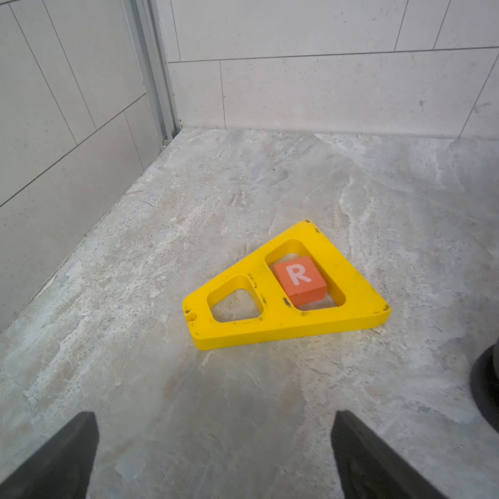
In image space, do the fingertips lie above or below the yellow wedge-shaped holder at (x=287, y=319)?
Below.
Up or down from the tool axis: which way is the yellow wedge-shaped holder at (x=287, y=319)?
Down.
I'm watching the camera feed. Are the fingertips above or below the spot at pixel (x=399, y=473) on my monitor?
Above.
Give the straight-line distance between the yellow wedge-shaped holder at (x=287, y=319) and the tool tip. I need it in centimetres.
9.6 cm.
